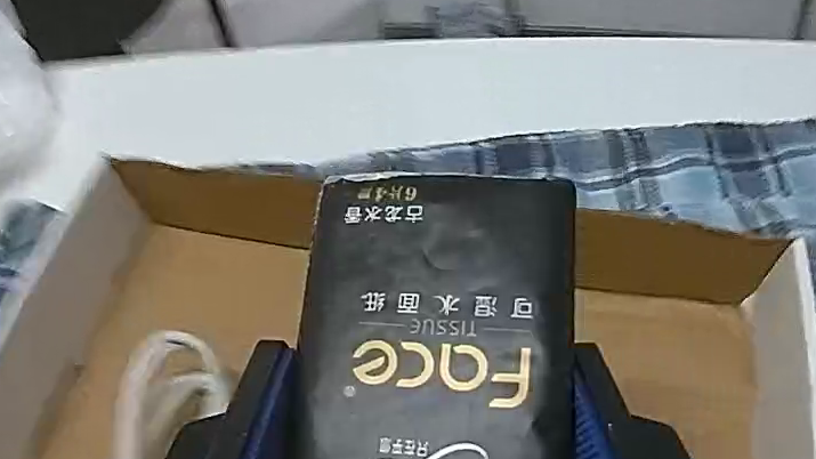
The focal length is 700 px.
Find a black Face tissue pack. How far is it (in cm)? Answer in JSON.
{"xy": [430, 424], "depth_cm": 10.1}
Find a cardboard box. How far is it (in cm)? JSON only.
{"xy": [703, 321], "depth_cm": 21.5}
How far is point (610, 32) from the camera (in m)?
1.382
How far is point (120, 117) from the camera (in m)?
0.335
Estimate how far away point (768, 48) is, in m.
0.321
